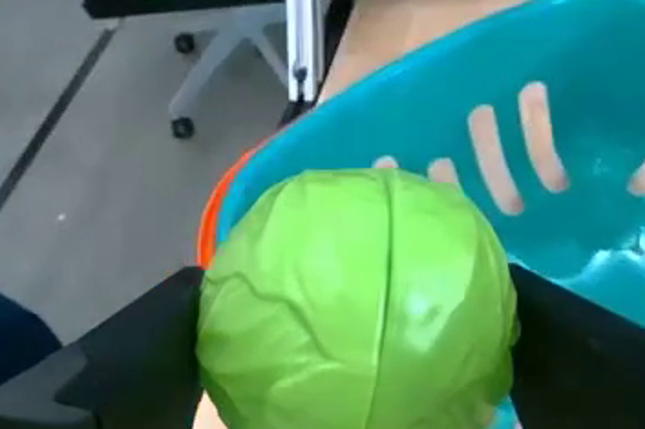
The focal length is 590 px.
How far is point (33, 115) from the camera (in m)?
2.222
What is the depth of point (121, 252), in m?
1.649
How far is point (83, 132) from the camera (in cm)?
203.7
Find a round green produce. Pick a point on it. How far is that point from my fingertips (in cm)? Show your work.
Where the fingertips would meet: at (356, 292), depth ≈ 10.9 cm
Round green produce: at (359, 305), depth ≈ 8.2 cm
Ahead = object depth - fingertip depth = 8.2 - 10.9 = -2.7 cm
Right of the fingertips ≈ -0.2 cm
Down from the fingertips ≈ -0.3 cm
Distance = √(ahead² + right² + down²) = √((-2.7)² + (-0.2)² + (-0.3)²) = 2.7 cm
